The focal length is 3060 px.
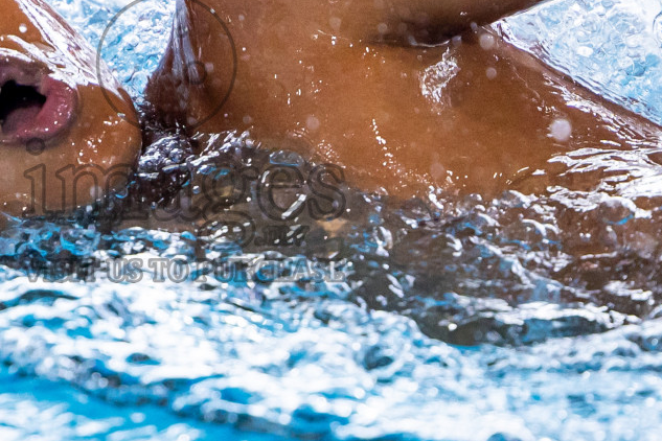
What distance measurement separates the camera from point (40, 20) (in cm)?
387

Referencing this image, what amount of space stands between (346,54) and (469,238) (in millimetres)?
268

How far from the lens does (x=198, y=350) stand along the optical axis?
3.38 meters

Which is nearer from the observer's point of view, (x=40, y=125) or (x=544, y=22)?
(x=40, y=125)

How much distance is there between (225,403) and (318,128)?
1.65 ft

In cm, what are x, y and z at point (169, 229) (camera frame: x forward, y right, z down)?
(377, -20, 1)

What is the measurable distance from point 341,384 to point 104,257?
25.1 inches

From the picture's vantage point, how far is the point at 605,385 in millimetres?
3119

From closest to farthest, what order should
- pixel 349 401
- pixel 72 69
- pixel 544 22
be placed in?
1. pixel 349 401
2. pixel 72 69
3. pixel 544 22

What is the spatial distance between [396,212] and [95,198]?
45 cm

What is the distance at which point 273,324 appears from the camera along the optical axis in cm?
344

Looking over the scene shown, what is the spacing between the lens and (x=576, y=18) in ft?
17.4

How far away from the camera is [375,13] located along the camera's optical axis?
352 cm

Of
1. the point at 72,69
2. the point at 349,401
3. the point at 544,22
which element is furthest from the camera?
the point at 544,22

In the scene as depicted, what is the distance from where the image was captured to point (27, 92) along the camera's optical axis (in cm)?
368

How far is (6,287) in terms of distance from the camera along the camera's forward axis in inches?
144

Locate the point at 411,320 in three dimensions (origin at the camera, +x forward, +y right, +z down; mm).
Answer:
(3388, 89, 110)

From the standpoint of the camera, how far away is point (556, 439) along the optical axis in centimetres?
299

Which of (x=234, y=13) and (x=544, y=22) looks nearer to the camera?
(x=234, y=13)

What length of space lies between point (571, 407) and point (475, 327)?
29cm

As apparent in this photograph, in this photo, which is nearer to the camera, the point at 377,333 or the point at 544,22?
the point at 377,333

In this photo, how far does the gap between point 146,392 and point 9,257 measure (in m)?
0.58

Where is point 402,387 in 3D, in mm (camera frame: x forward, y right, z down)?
(3190, 74, 173)
